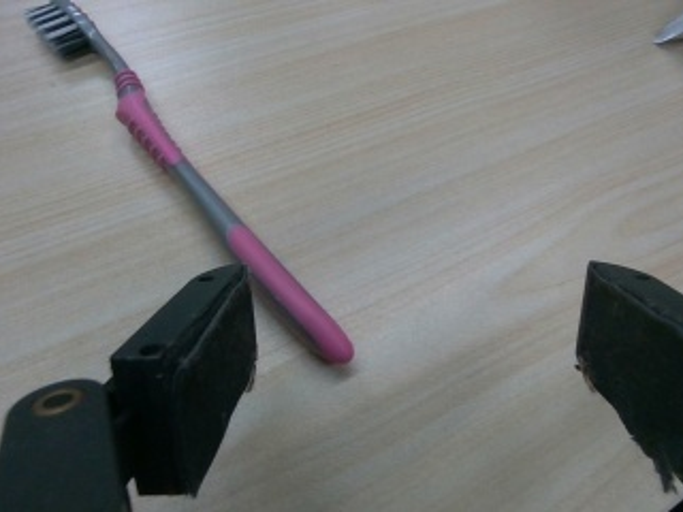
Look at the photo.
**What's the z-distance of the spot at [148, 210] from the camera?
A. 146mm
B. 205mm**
A. 146mm

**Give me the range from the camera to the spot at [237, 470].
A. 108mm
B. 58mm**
A. 108mm

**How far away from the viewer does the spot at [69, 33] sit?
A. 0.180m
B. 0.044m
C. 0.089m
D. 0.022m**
A. 0.180m

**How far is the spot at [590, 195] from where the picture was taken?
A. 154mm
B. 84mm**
A. 154mm

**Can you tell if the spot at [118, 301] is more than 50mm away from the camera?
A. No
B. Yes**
B. Yes

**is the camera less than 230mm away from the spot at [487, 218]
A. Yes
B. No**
A. Yes

